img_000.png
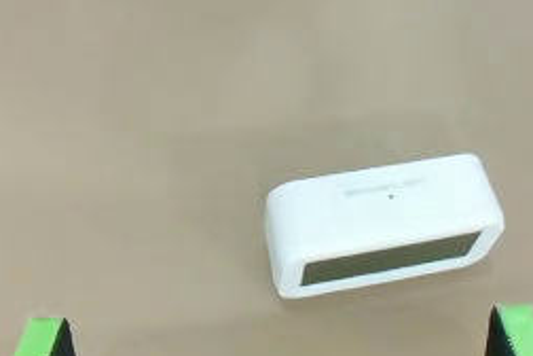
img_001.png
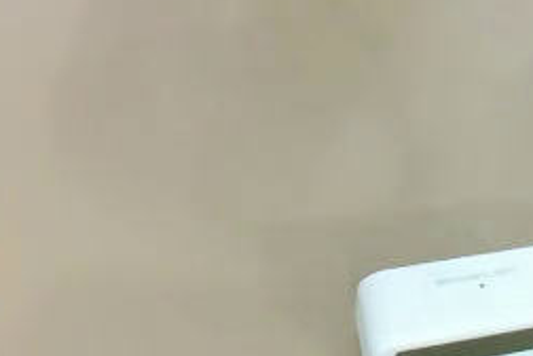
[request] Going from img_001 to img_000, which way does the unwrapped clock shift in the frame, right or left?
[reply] left
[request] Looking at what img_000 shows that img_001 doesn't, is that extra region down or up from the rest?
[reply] down
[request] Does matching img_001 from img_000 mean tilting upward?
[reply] yes
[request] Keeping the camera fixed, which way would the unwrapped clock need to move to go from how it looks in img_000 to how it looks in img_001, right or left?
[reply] right
